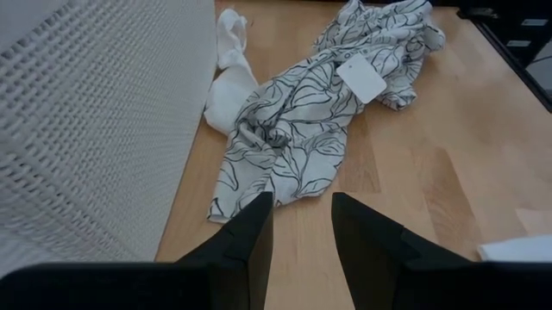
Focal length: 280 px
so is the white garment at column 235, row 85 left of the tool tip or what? yes
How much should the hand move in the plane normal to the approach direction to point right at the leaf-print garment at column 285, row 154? left 0.4 centimeters; down 3.6 centimeters
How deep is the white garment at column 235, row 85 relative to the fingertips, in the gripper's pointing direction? about 28.0 centimeters
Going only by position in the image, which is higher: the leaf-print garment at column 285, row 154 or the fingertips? the leaf-print garment at column 285, row 154
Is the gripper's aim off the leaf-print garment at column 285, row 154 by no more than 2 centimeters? no
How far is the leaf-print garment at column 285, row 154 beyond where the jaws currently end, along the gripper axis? about 16.4 centimeters
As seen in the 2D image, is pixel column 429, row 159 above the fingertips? yes
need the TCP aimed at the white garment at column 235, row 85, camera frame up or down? up
